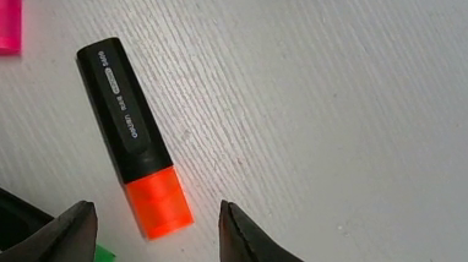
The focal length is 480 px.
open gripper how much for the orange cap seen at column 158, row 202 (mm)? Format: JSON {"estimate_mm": 26}
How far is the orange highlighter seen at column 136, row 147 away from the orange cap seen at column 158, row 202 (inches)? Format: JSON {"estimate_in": 1.2}
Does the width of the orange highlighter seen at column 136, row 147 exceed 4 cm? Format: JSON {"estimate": false}
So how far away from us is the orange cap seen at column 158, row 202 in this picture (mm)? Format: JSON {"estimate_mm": 245}
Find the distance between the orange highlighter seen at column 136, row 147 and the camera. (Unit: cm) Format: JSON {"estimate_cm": 24.3}
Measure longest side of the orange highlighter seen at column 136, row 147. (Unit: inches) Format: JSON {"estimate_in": 4.1}
